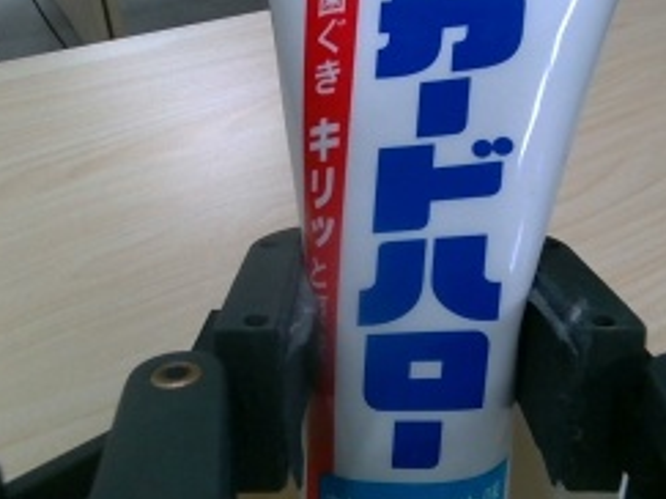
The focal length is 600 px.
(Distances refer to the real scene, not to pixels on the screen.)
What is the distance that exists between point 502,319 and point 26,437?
0.576 ft

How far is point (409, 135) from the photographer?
78 millimetres

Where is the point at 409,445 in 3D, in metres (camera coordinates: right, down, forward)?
(0.011, 0.028, 0.084)

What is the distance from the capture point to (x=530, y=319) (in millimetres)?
84

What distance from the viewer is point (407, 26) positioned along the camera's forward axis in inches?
2.95

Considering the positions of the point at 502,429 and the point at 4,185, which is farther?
the point at 4,185

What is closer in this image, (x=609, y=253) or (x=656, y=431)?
(x=656, y=431)

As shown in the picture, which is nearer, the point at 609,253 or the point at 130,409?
the point at 130,409

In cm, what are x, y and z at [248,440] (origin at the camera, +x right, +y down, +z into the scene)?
(-1.1, 2.4, 7.7)

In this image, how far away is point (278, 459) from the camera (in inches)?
3.04

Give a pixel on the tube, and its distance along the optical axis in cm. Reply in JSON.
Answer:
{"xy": [439, 185], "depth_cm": 7.9}

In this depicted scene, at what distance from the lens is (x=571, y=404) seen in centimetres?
7.5

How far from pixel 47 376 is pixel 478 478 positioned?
0.175 m

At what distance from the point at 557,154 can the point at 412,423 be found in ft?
0.138

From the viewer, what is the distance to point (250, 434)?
7.7cm

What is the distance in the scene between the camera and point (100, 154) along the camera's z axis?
0.291 m

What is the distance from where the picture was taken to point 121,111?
315 millimetres

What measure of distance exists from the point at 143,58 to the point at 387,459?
323 mm
